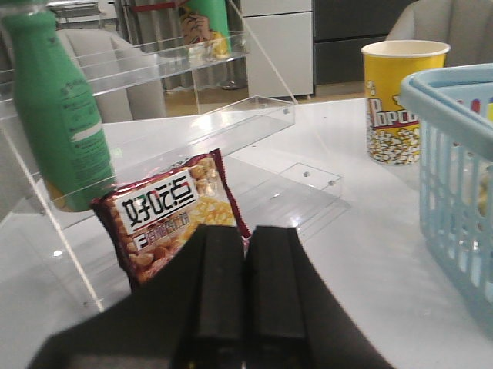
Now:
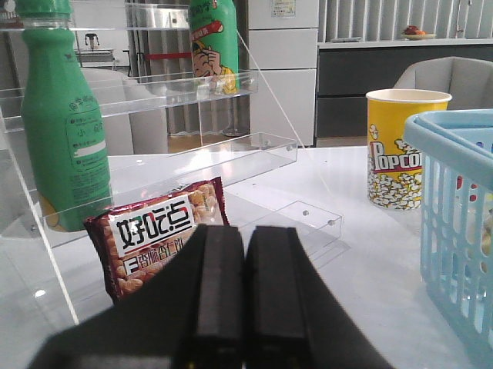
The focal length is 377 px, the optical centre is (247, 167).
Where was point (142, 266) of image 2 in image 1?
[151, 241]
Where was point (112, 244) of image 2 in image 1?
[120, 223]
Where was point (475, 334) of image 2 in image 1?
[473, 287]
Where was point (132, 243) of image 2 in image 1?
[139, 220]
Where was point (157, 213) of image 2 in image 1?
[160, 190]
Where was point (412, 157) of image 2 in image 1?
[410, 113]
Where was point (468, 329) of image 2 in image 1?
[466, 283]
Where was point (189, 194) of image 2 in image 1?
[190, 169]
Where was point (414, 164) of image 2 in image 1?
[412, 119]
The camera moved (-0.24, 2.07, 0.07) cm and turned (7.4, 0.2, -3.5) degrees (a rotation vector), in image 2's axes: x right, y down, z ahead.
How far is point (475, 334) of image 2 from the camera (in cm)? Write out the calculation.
In image 1: (473, 287)
Lens distortion: small
Corrected for the turn = (473, 287) rotated by (-7.4, -0.2, 3.5) degrees = (474, 358)
Shift in y = 358 - 334 = 24 px
Pixels from centre = 358 - 167 = 191 px
Depth = (focal length * move down - pixels from centre * move ahead) / shift = (377 * 2.07 - 191 * 0.07) / 24 = (780.39 - 13.37) / 24 = 767.02 / 24 = 32.0 cm
